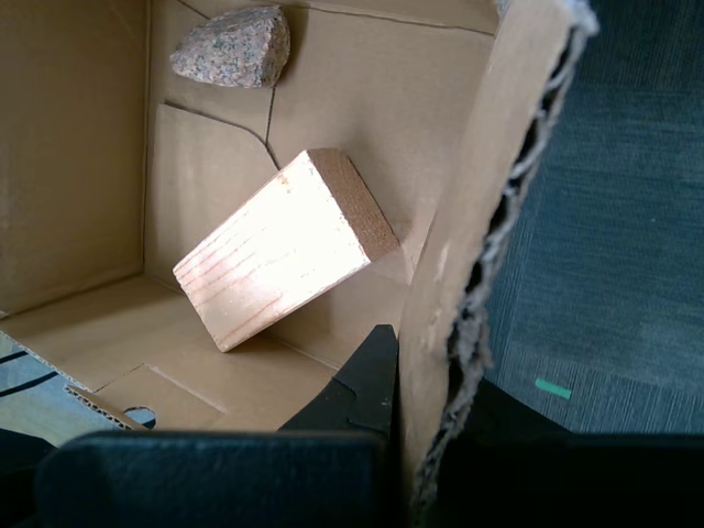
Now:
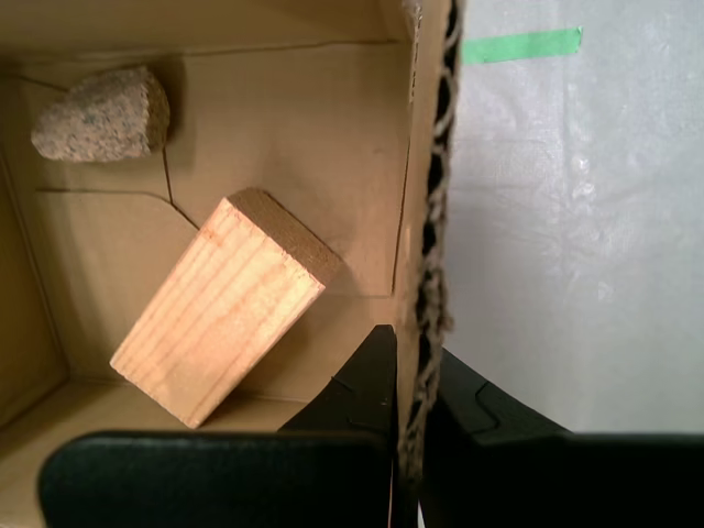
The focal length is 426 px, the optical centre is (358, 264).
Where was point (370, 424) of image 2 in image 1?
on the gripper
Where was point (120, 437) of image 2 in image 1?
on the gripper
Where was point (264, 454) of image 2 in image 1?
on the gripper
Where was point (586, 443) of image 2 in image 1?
on the gripper
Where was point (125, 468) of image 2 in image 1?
on the gripper
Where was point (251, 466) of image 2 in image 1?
on the gripper
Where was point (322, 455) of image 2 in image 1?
on the gripper
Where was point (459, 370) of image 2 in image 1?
on the gripper
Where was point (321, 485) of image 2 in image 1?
on the gripper
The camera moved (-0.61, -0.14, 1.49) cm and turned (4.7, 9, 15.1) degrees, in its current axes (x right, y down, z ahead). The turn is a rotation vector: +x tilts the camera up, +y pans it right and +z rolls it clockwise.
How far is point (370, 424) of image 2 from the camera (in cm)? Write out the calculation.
In image 1: it moves with the camera, so can't triangulate
Depth ~ 5.8 cm
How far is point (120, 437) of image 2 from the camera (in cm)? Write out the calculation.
In image 1: it moves with the camera, so can't triangulate
Depth ~ 3.4 cm
